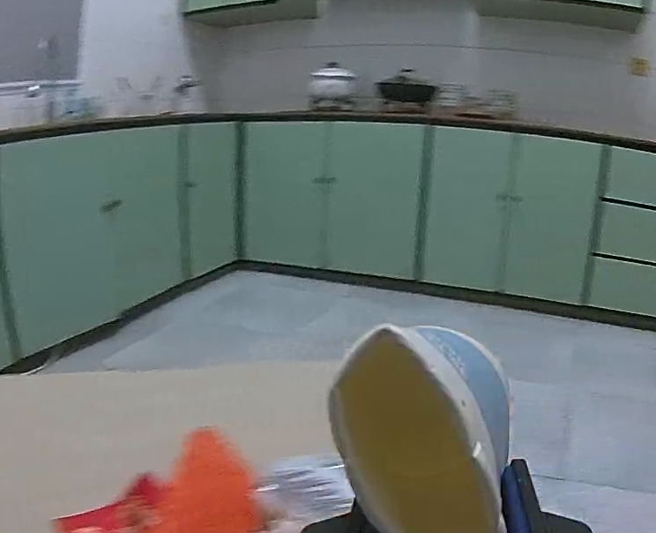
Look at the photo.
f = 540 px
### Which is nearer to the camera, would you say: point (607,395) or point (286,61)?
Between point (607,395) and point (286,61), the one that comes first in depth is point (607,395).

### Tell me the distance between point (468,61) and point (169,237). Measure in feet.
A string stretched from point (468,61) to point (169,237) would measure 5.2 feet.

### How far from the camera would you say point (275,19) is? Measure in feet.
In camera coordinates, point (275,19) has a depth of 9.2 feet.

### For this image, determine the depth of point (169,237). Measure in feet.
Relative to the camera, point (169,237) sits at a depth of 7.2 feet.

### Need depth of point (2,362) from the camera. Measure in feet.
The range from the camera to point (2,362) is 4.8 feet.

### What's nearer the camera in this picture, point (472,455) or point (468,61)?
Between point (472,455) and point (468,61), the one closer to the camera is point (472,455).

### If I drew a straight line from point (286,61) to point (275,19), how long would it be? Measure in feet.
A straight line from point (286,61) to point (275,19) would be 0.8 feet long.

